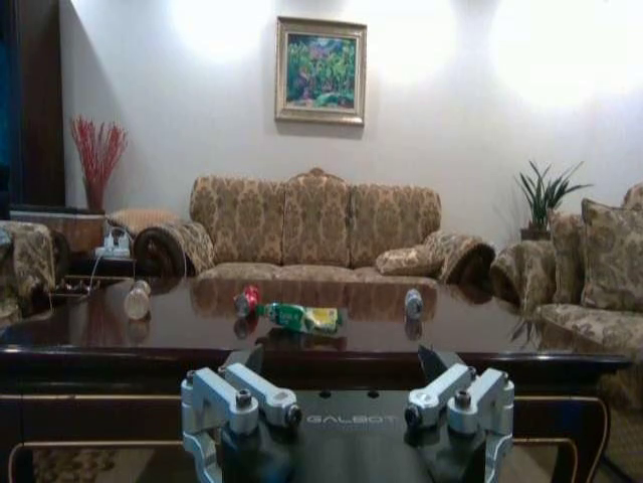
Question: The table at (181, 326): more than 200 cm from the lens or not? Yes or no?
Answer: no

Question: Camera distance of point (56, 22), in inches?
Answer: 102.8 in

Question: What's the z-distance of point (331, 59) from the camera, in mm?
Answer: 2847 mm

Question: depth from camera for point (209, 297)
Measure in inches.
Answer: 48.7 in

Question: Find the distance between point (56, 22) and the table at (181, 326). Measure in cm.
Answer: 286.2 cm

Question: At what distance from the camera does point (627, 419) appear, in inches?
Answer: 48.9 in

